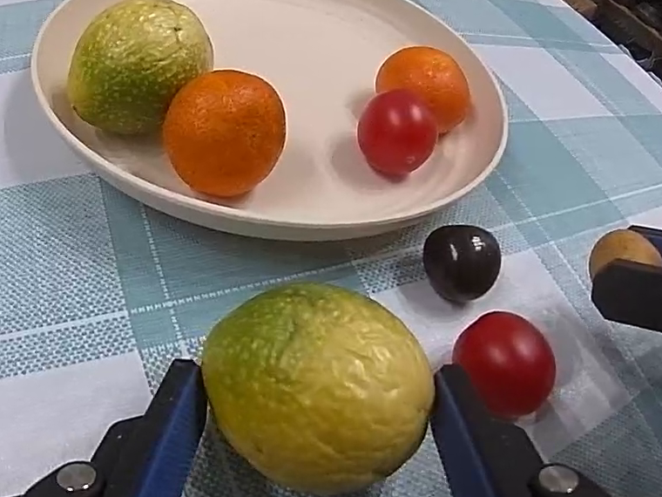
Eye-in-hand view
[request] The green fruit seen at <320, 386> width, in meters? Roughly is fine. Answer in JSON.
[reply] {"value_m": 0.04}
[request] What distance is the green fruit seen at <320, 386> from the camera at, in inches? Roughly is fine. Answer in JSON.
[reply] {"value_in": 4}
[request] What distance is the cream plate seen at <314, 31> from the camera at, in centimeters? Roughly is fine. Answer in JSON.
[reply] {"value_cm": 26}
